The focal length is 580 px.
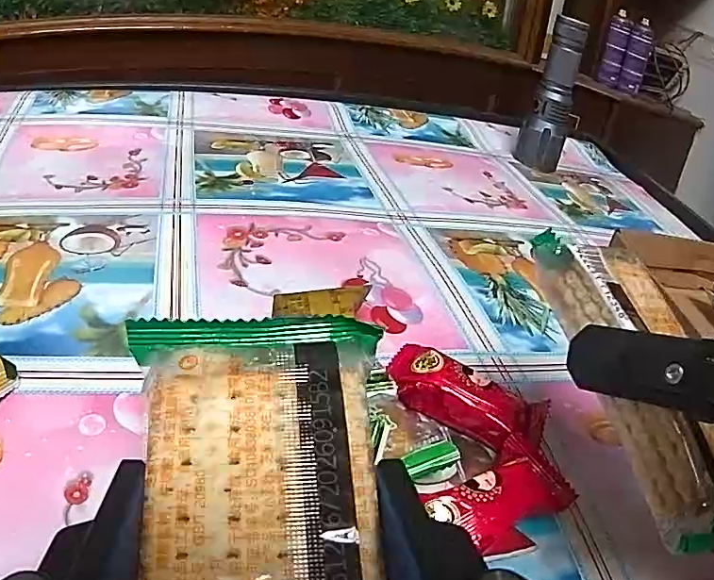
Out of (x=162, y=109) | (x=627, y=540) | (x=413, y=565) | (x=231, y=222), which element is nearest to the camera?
(x=413, y=565)

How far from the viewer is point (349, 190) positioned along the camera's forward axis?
1.320 feet

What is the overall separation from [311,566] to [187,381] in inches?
1.87

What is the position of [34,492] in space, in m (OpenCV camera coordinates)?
(-0.103, 0.066, 0.159)

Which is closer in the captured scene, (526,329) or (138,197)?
(526,329)

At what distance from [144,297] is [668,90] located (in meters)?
1.75

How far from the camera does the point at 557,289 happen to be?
0.575 ft

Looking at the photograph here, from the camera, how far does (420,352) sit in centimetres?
23.7

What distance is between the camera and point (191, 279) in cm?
27.7

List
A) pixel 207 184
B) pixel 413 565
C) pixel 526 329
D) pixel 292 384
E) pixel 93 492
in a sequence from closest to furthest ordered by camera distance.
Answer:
pixel 413 565, pixel 292 384, pixel 93 492, pixel 526 329, pixel 207 184

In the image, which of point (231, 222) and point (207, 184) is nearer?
point (231, 222)

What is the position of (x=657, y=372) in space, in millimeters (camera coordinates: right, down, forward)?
(78, 20, 134)

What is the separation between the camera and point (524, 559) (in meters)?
0.18

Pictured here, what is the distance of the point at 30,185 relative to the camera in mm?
335

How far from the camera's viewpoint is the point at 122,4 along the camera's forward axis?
106.0 centimetres

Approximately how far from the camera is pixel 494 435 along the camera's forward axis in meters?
0.21

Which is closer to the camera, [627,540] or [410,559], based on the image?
[410,559]

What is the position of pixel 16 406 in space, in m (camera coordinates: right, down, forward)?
(-0.126, 0.043, 0.186)

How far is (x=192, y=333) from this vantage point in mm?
128

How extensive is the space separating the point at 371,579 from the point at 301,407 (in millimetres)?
38

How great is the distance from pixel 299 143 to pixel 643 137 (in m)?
1.34

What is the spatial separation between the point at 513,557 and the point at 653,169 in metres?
1.65

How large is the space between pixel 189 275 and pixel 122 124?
225 millimetres
